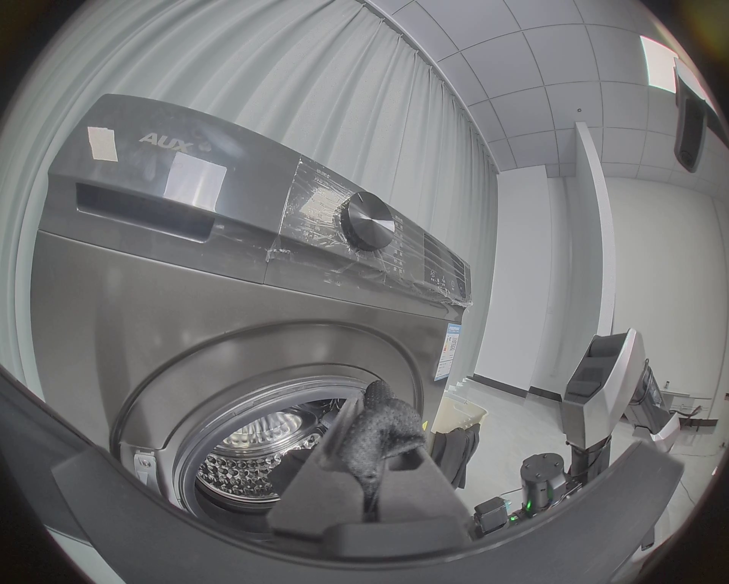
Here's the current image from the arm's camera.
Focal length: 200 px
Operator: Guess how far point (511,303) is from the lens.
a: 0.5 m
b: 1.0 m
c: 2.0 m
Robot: c
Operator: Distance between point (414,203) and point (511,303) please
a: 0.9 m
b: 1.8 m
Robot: b
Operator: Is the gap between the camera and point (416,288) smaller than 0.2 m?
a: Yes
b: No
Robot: b
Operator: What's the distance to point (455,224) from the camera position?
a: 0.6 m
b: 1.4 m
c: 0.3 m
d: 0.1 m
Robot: b
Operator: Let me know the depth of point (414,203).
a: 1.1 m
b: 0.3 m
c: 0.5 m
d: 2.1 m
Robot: a
